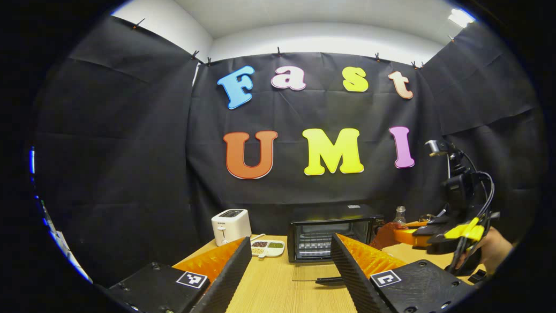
**Question:** Estimate the distance from the camera to the spot at pixel <153, 100>. [centimetres]
**Answer:** 68.4 cm or so.

**Question:** What's the depth of the spot at pixel <351, 189> in this frame, in centimetres?
**Answer:** 84.8 cm from the camera.

**Question:** Checking: how far is the spot at pixel <358, 143> from my camera right now, in centimetres?
**Answer:** I'd say 90.5 cm.

**Question:** Need depth of the spot at pixel <178, 200> from the camera. [centimetres]
**Answer:** 79.3 cm or so.

**Question:** How far off is the spot at pixel <171, 179> from whoever took this picture, in centimetres?
**Answer:** That's 77.7 cm.

**Question:** Check whether the distance from the camera to the spot at pixel <264, 286> exceeds 20 cm.
**Answer:** yes

**Question:** At what distance from the camera does the spot at pixel <410, 199> appear, in centimetres?
**Answer:** The depth is 77.3 cm.

